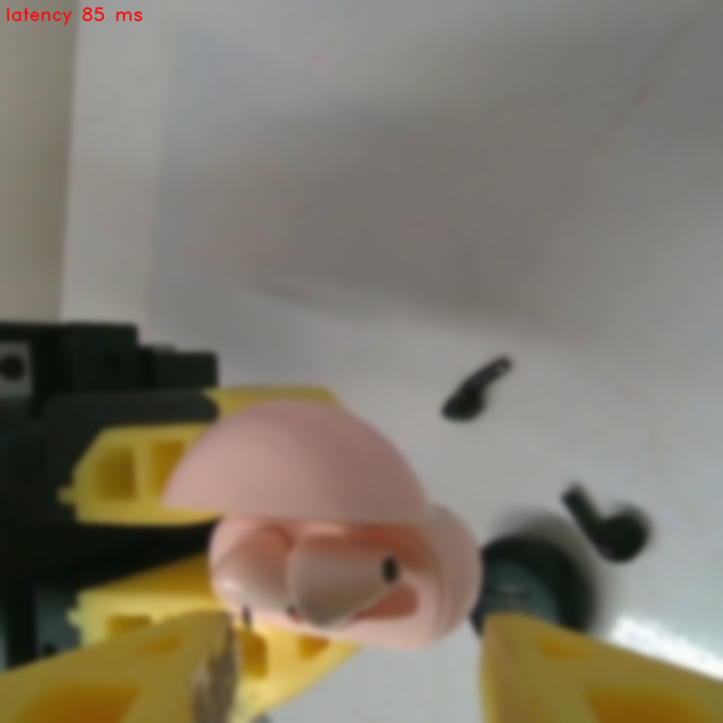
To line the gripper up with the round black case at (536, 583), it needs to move 6.4 cm right.
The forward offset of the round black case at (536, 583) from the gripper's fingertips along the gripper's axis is 11.1 cm.
